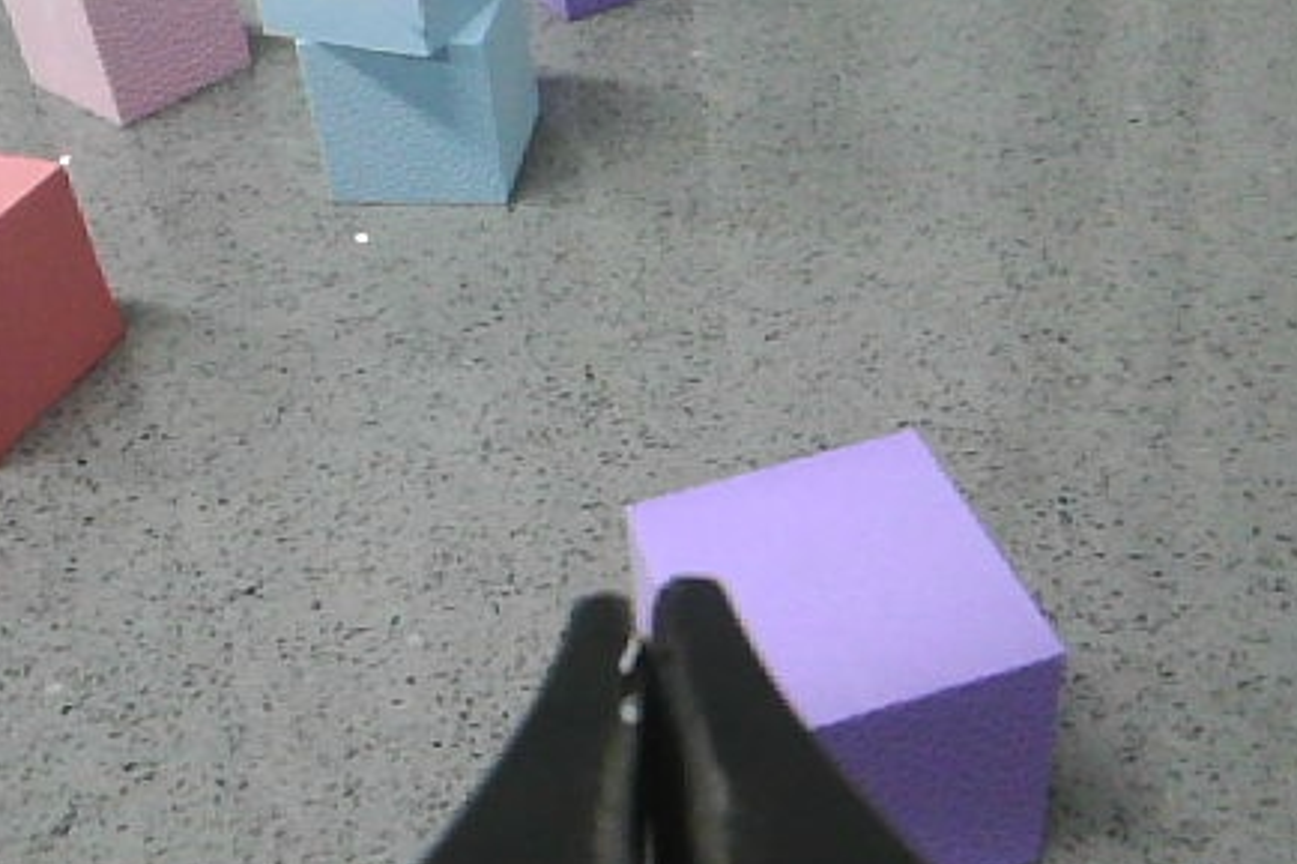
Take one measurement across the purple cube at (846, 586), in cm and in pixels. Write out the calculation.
Real span ≈ 7.5 cm
Opposite edges: (722, 481), (1049, 757)
Span in pixels = √((1049 − 722)² + (757 − 481)²) = 428 px
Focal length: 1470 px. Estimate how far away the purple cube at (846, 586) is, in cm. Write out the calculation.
Depth = focal length × real span / span in pixels = 1470 × 7.5 / 428 = 25.8 cm
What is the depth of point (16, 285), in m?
0.394
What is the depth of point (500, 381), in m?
0.410
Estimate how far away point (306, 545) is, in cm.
36.4
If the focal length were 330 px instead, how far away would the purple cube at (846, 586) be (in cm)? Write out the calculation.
Depth = focal length × real span / span in pixels = 330 × 7.5 / 428 = 5.8 cm
